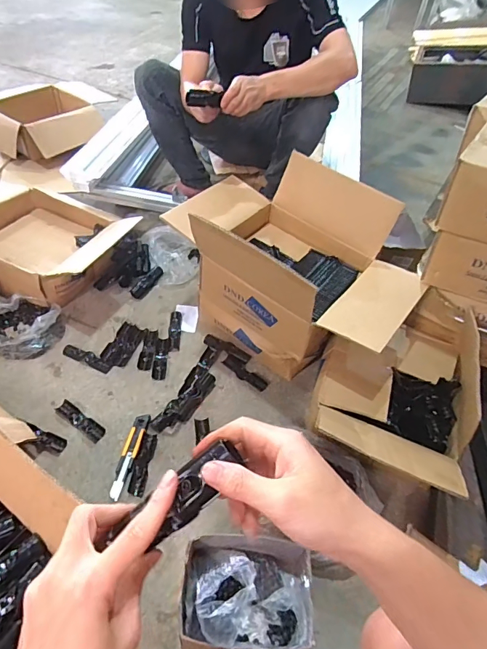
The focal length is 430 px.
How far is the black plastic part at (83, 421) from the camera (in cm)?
93.6
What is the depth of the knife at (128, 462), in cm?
89.4
